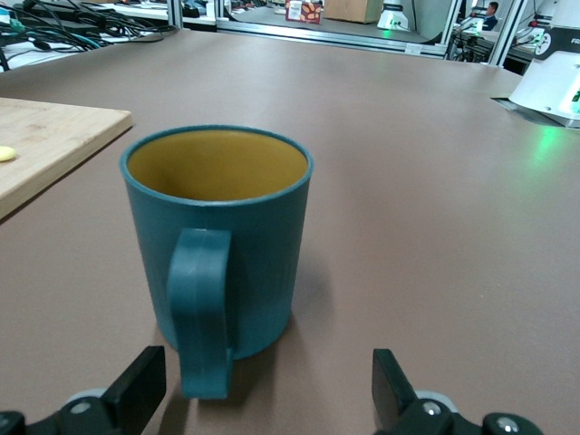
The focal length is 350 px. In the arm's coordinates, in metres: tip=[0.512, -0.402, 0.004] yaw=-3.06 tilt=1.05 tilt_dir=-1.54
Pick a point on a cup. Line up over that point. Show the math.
Cup: pixel (218, 235)
Going straight down, the gripper lands at: (269, 368)
Error right in the image ≈ -0.020 m
Error up in the image ≈ -0.002 m
Image right, in the arm's axes = (cos(yaw), sin(yaw)) = (cos(-3.06), sin(-3.06)) = (-0.997, -0.082)
Image up, in the arm's axes = (-sin(yaw), cos(yaw)) = (0.082, -0.997)
Move = error right × image right + error up × image up = -0.020 × (-0.997, -0.082) + (-0.002) × (0.082, -0.997) = (0.020, 0.004) m
Goal = tip + move = (0.512, -0.402) + (0.020, 0.004) = (0.532, -0.398) m
Distance to move = √(0.020² + 0.004²) = 0.02040 m
Lined up before the move (within 0.02 m)? 0.02040 ≥ 0.02, so no
